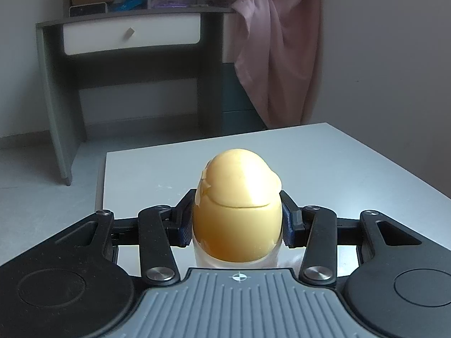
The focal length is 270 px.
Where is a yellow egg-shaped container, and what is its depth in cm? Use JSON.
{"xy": [238, 211], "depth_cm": 9.9}
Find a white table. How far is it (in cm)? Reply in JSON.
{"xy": [351, 170], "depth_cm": 36.2}
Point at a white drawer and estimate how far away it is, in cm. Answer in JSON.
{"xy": [131, 36], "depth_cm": 91.8}
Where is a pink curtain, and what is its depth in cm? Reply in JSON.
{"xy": [279, 27], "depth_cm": 104.8}
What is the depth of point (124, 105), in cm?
151.4
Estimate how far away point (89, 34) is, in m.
0.852
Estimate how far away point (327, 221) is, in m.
0.093
